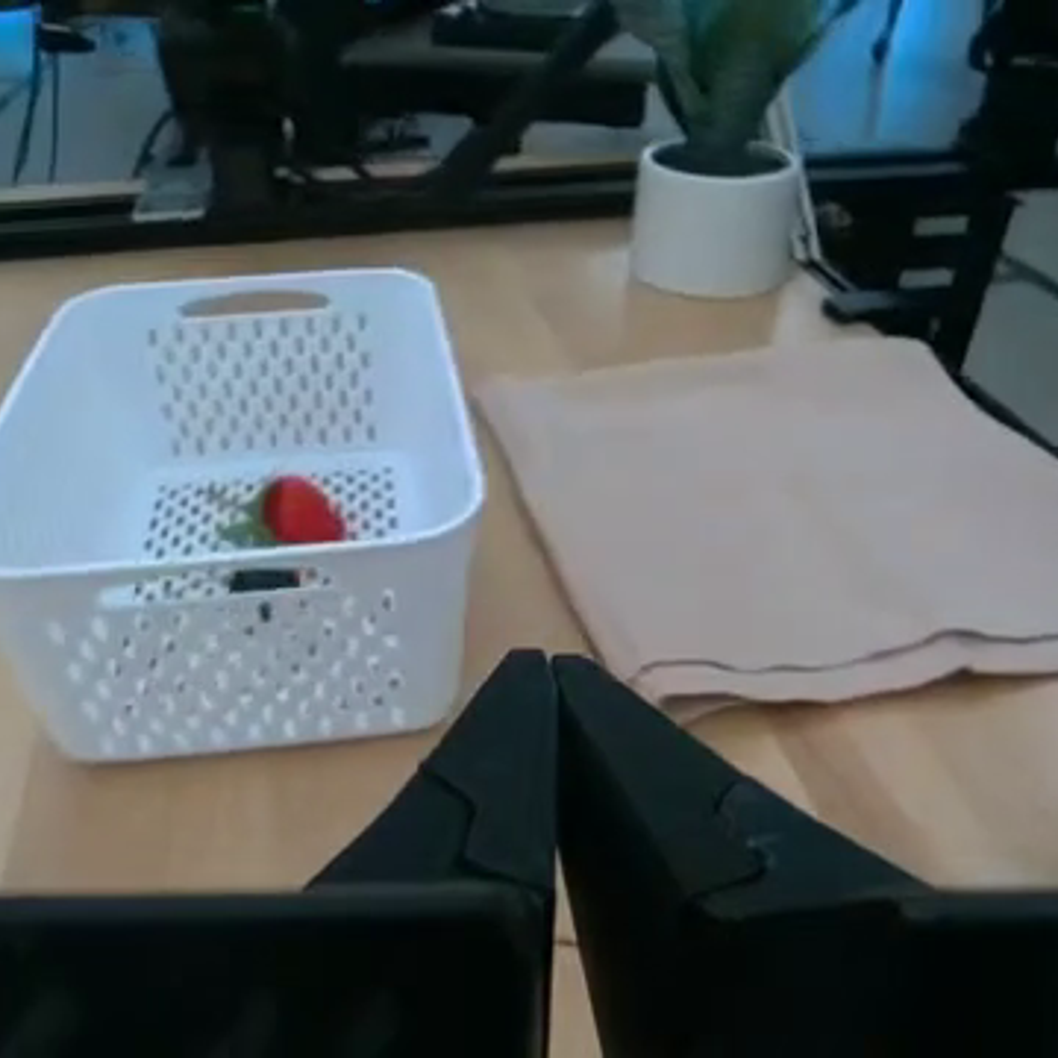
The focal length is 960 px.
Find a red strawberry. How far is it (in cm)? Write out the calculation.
Pixel: (304, 518)
Endpoints: (260, 509), (336, 509)
Span in the image = 336 - 260 = 76 px
Real span ≈ 2.8 cm
Distance from the camera = focal length × real span / span in the image = 960 × 2.8 / 76 = 35.4 cm
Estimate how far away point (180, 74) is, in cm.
61.5
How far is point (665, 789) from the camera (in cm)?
7.3
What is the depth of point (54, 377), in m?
0.344
